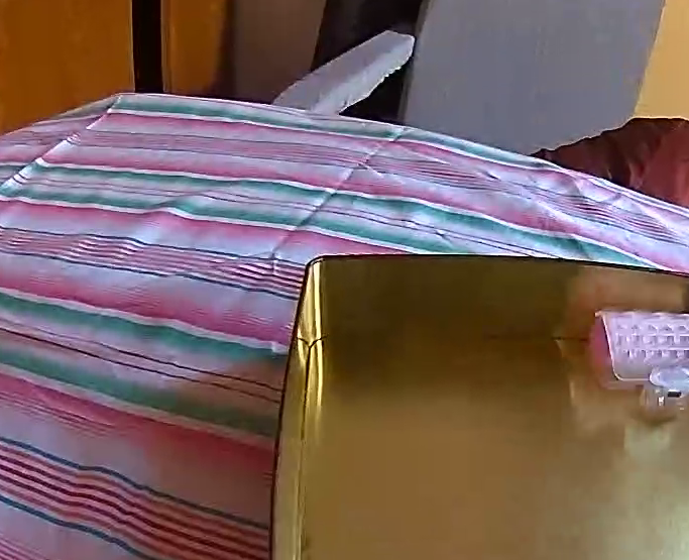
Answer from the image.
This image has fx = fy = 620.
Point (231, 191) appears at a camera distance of 48.7 cm.
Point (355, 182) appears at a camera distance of 49.5 cm.
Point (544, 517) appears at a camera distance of 23.9 cm.
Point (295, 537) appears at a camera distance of 21.5 cm.
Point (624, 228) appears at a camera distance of 45.1 cm.
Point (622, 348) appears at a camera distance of 29.1 cm.
